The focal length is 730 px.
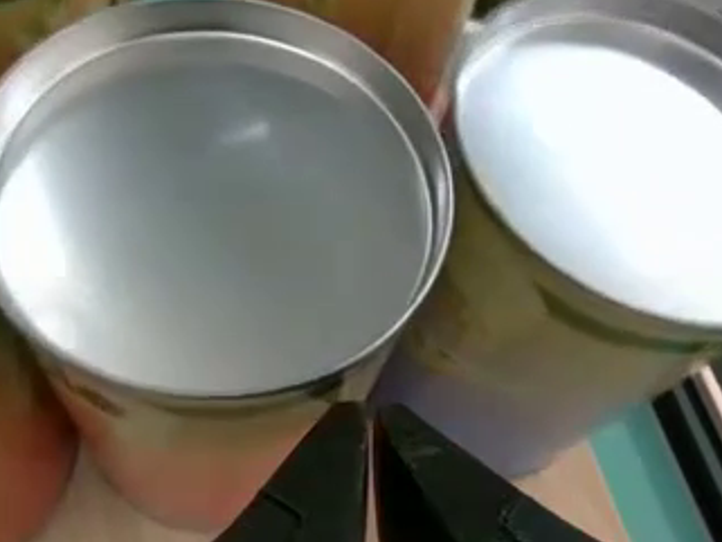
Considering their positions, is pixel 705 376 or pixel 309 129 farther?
pixel 705 376

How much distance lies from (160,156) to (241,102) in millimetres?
16

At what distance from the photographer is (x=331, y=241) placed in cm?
10.2

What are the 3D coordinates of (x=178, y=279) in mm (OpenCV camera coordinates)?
(-24, 1, 94)

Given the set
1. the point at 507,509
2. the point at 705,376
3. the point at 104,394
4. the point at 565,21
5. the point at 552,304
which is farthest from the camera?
the point at 705,376

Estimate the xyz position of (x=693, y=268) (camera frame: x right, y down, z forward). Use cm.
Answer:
(5.0, 0.0, 11.4)

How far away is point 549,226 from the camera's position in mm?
112

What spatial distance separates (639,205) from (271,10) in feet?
0.21

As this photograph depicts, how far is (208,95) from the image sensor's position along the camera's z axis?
11.1 centimetres

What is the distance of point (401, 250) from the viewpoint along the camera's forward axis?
10.3cm

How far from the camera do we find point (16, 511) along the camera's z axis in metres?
0.14

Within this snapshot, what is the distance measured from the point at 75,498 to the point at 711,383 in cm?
32.1

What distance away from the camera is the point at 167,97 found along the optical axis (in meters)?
0.11

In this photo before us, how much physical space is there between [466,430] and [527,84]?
7.1cm

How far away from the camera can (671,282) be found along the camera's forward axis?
0.365 ft

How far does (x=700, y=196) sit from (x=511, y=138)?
3.3 cm

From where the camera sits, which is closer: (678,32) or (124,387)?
(124,387)

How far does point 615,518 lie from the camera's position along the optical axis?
19.0cm

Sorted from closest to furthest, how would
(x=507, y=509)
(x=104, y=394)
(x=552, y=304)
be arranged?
1. (x=507, y=509)
2. (x=104, y=394)
3. (x=552, y=304)

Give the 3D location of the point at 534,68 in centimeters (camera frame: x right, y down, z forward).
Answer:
(2.9, -3.4, 12.8)

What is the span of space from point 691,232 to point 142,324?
0.09 m

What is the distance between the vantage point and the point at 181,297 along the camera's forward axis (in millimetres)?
93

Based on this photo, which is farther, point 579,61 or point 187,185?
point 579,61
